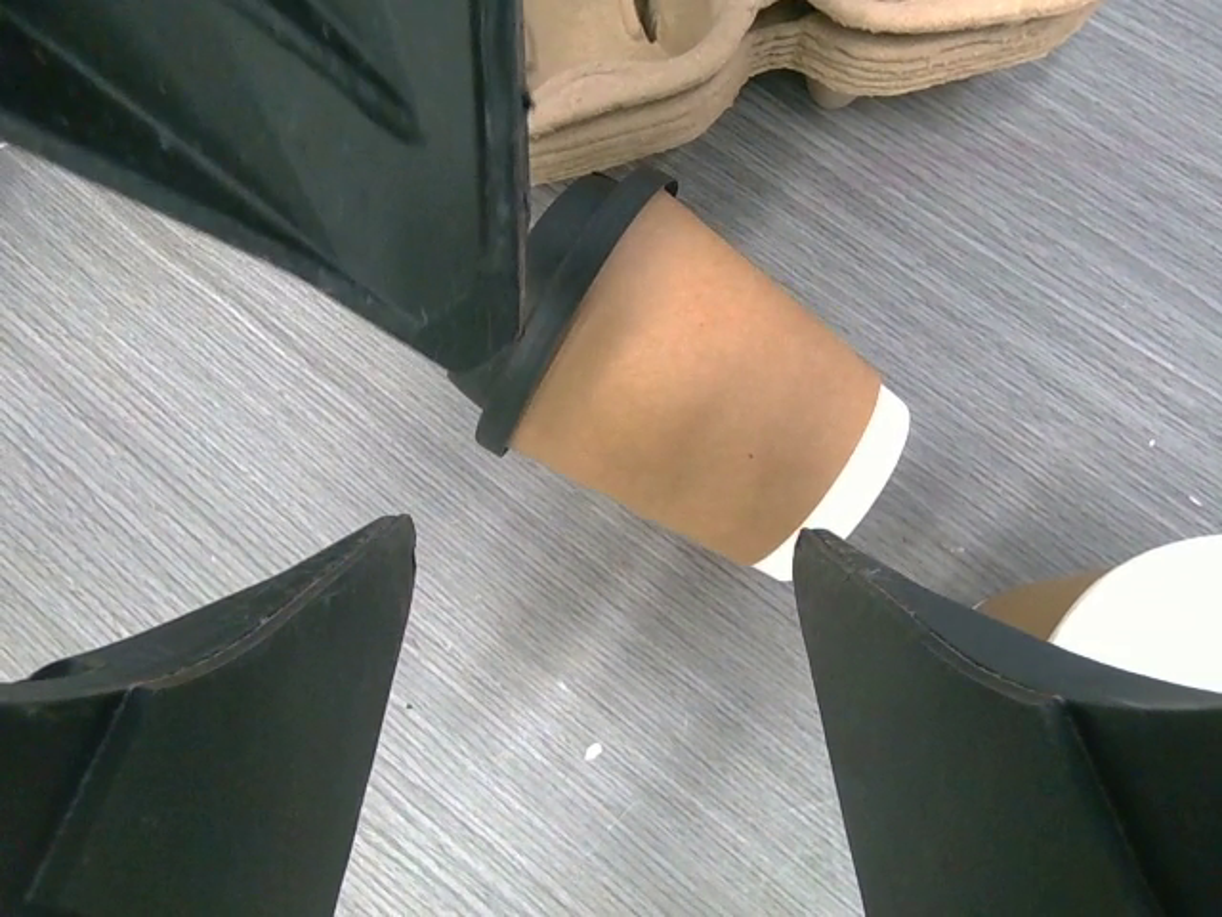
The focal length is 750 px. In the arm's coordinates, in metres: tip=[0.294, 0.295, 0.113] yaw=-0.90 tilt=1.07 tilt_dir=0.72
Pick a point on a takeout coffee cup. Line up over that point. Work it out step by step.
Takeout coffee cup: at (686, 383)
Spot straight below the gripper: (628, 569)
Offset right in the image ≈ 0.017 m
Offset up in the image ≈ 0.040 m
Image right, in the arm's axes = (cos(yaw), sin(yaw)) = (cos(-0.90), sin(-0.90)) = (0.622, -0.783)
Image up, in the arm's axes = (-sin(yaw), cos(yaw)) = (0.783, 0.622)
Move = offset right · image right + offset up · image up = 0.017 · (0.622, -0.783) + 0.040 · (0.783, 0.622) = (0.042, 0.012) m
New position = tip + move = (0.294, 0.295) + (0.042, 0.012) = (0.336, 0.307) m
Length of the move = √(0.042² + 0.012²) = 0.044 m
Lined up before moving (within 0.02 m)? 0.044 ≥ 0.02, so no
